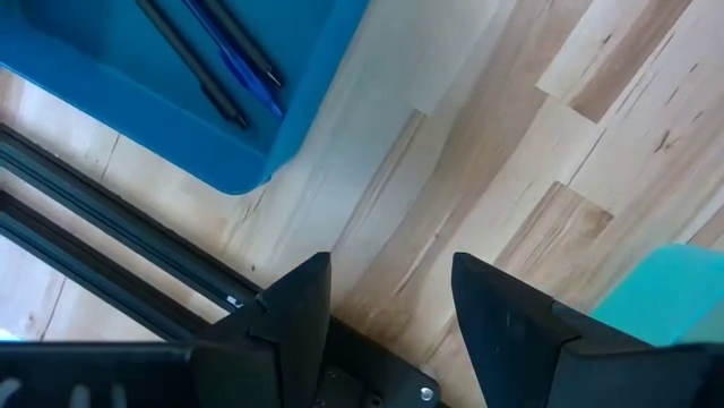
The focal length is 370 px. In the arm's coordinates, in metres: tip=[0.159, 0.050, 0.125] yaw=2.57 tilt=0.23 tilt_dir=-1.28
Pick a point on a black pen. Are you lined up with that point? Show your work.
Black pen: pixel (212, 88)
Going straight down, the gripper lands at: (418, 194)
Gap right in the picture ≈ -0.140 m
Gap up in the picture ≈ 0.072 m
Picture right, in the arm's axes = (cos(yaw), sin(yaw)) = (cos(2.57), sin(2.57)) = (-0.841, 0.541)
Picture up, in the arm's axes = (-sin(yaw), cos(yaw)) = (-0.541, -0.841)
Move = gap right × picture right + gap up × picture up = -0.140 × (-0.841, 0.541) + 0.072 × (-0.541, -0.841) = (0.079, -0.136) m
New position = tip + move = (0.159, 0.050) + (0.079, -0.136) = (0.238, -0.086) m
Distance to move = √(0.079² + (-0.136)²) = 0.157 m
Lined up (within 0.02 m)? 0.157 ≥ 0.02, so no
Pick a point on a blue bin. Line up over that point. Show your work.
Blue bin: pixel (86, 47)
Going straight down, the gripper lands at: (418, 194)
Gap right in the picture ≈ -0.241 m
Gap up in the picture ≈ 0.104 m
Picture right, in the arm's axes = (cos(yaw), sin(yaw)) = (cos(2.57), sin(2.57)) = (-0.841, 0.541)
Picture up, in the arm's axes = (-sin(yaw), cos(yaw)) = (-0.541, -0.841)
Move = gap right × picture right + gap up × picture up = -0.241 × (-0.841, 0.541) + 0.104 × (-0.541, -0.841) = (0.146, -0.218) m
New position = tip + move = (0.159, 0.050) + (0.146, -0.218) = (0.305, -0.168) m
Distance to move = √(0.146² + (-0.218)²) = 0.262 m
Lined up before the move (within 0.02 m)? 0.262 ≥ 0.02, so no
